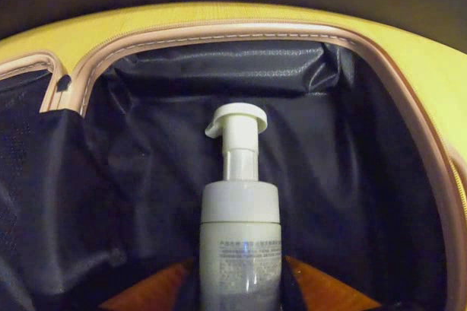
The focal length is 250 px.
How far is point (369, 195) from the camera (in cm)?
18.0
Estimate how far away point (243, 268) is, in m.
0.105
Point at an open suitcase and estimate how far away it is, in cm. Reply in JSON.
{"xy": [424, 123], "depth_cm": 12.8}
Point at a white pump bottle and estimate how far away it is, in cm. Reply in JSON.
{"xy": [240, 230], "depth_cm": 11.3}
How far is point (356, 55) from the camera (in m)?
0.174
